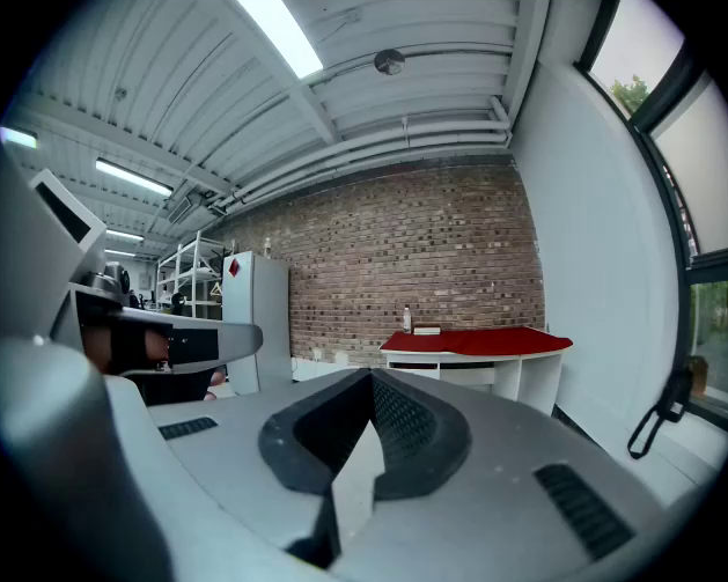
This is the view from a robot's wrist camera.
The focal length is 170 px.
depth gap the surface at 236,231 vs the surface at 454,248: 1.10 m
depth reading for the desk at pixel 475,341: 1.05 m
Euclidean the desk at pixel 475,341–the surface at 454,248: 0.86 m
